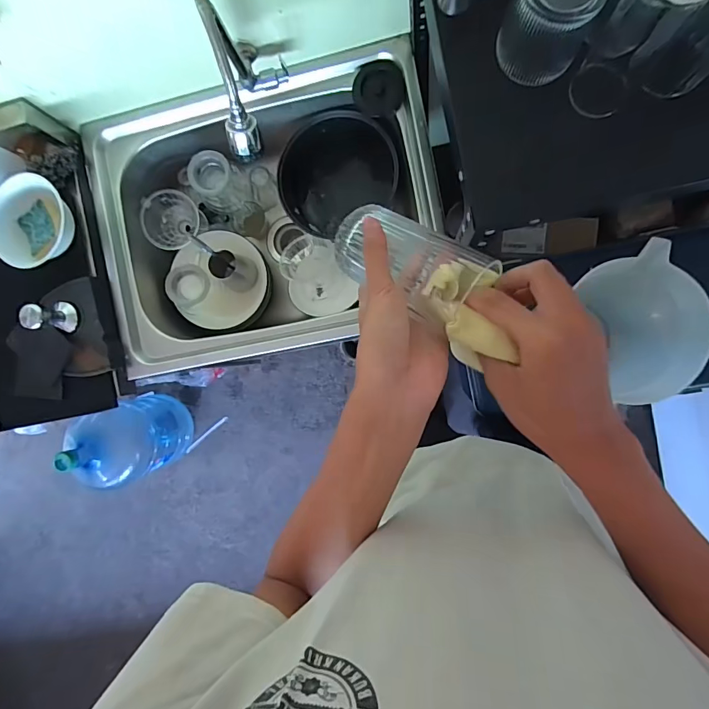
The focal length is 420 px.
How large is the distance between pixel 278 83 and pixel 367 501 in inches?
26.72

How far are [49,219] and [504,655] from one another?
3.002 ft

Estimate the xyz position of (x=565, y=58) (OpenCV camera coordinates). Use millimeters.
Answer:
(232, -325, 462)

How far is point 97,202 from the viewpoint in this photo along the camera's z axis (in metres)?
0.796

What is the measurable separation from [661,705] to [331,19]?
840mm

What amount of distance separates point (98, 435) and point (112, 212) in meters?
0.807

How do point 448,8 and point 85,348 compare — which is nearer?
point 448,8

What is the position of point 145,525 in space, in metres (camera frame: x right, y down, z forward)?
(-0.846, 0.693, 1.701)

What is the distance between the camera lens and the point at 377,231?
33.0cm

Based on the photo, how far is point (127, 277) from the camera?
819 mm

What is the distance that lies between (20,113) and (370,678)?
0.921m

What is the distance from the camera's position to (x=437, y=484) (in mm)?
451

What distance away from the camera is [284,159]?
0.822m

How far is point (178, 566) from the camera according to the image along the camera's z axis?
5.546ft

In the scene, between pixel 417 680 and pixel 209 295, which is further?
pixel 209 295

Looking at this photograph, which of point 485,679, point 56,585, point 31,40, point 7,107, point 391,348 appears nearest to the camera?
point 485,679

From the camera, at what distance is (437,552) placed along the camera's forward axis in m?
0.316

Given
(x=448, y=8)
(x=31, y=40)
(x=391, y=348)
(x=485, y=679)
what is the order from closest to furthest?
(x=485, y=679), (x=391, y=348), (x=448, y=8), (x=31, y=40)

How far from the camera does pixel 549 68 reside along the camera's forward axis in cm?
47.3

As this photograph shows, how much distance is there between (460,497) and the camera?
0.411 meters

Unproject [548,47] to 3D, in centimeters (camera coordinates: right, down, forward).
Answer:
(21.2, -33.6, 46.0)

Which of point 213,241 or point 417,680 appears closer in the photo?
point 417,680

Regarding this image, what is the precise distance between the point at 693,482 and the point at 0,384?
5.836 ft
